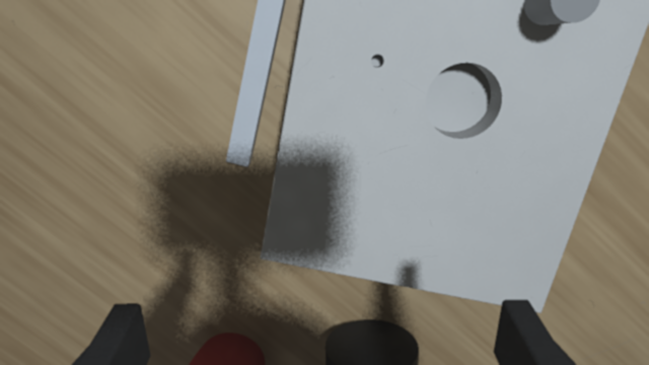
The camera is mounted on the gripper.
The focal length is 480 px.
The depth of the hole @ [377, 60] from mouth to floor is 0.8 centimeters.
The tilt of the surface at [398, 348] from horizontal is 90 deg.
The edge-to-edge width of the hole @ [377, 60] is 0.5 centimeters.
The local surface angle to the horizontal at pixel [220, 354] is 86 deg.
